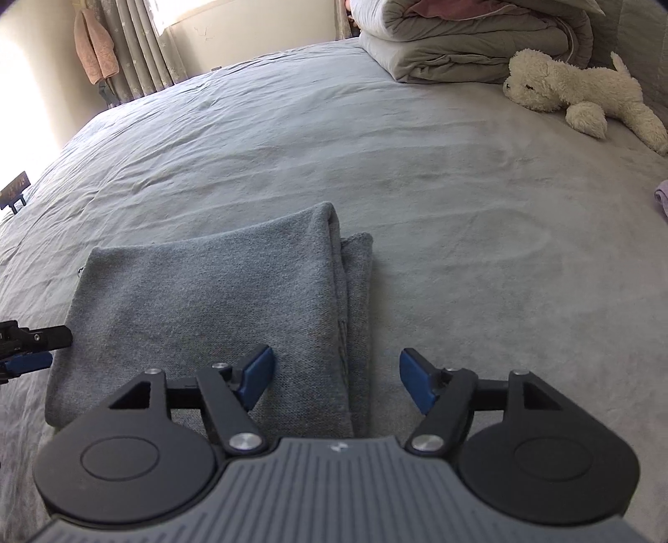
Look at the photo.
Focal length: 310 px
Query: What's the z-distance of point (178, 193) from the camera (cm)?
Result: 36.5
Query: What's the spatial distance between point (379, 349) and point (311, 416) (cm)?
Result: 6.6
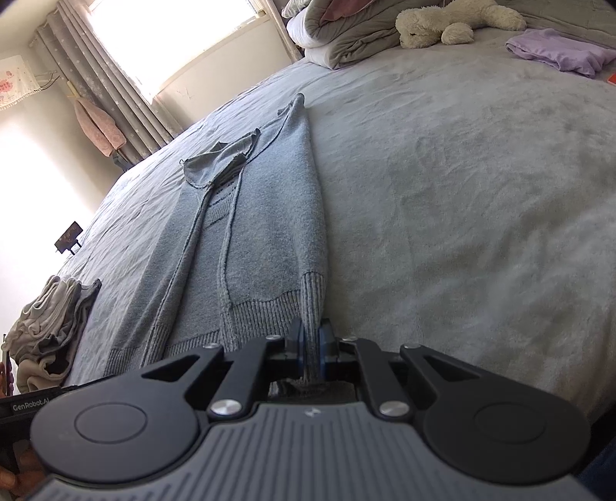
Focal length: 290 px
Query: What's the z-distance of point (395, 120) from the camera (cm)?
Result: 30.3
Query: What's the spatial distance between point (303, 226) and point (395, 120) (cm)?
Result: 19.3
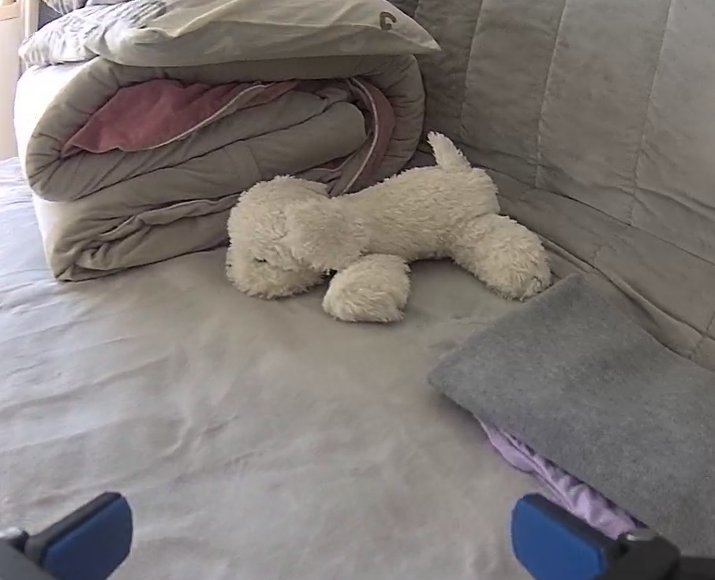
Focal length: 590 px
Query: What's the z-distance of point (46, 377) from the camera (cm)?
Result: 46.2
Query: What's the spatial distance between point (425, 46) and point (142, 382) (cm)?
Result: 54.7
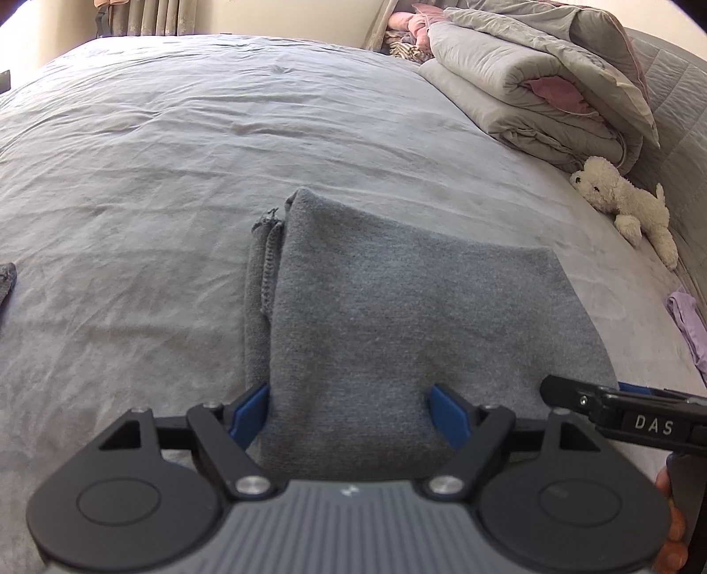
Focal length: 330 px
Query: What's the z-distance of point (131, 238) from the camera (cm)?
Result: 20.3
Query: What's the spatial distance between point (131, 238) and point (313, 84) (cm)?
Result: 51.4
